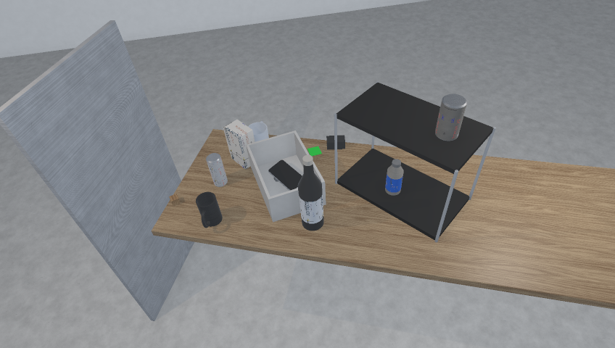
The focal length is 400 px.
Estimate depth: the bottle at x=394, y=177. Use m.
~1.35 metres
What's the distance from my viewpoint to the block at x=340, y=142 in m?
~1.60 metres
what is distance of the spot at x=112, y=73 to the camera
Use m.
~1.52 metres
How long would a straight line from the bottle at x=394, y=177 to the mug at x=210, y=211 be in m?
~0.63 metres
